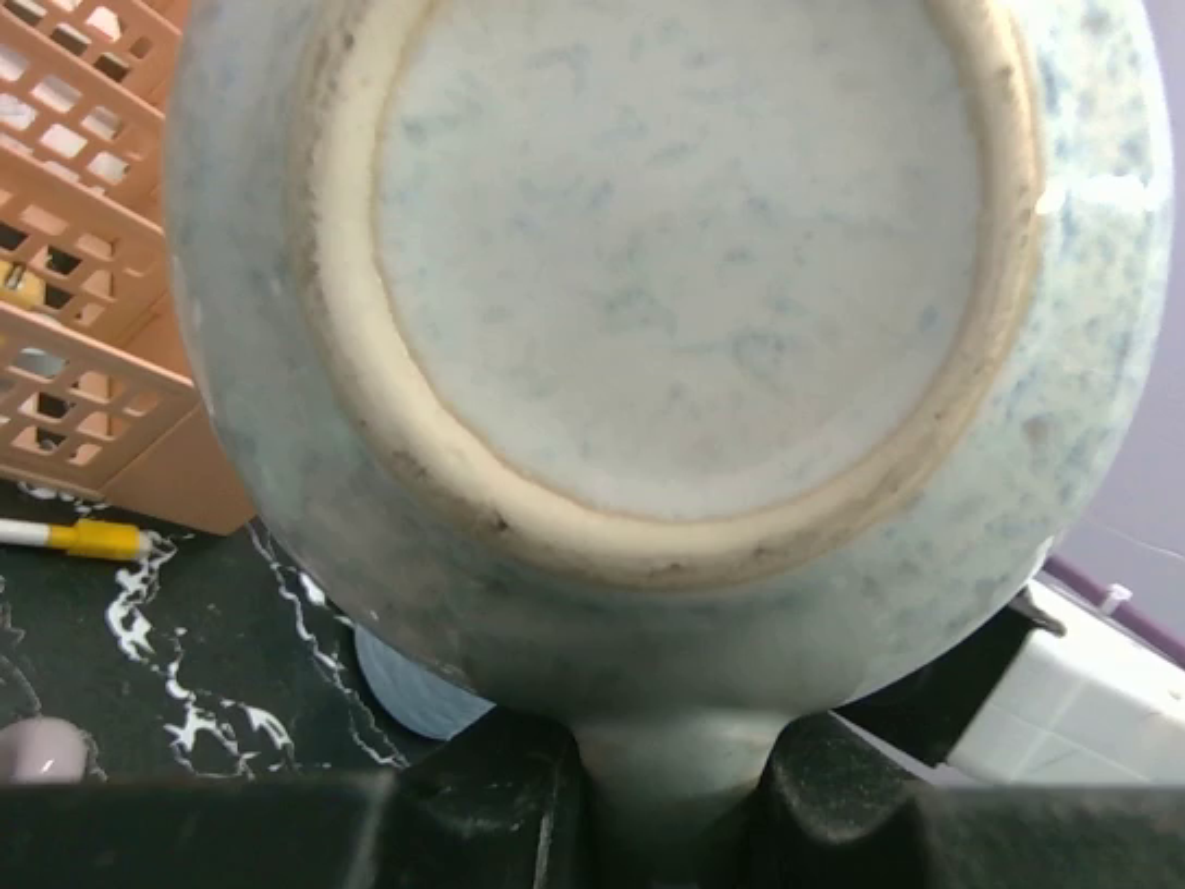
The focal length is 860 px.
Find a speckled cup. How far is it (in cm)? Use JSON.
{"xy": [669, 358], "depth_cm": 7.8}
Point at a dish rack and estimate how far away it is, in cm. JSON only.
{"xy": [103, 423], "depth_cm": 34.5}
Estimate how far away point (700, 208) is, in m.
0.075
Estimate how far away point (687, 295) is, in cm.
7.7
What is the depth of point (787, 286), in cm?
7.6
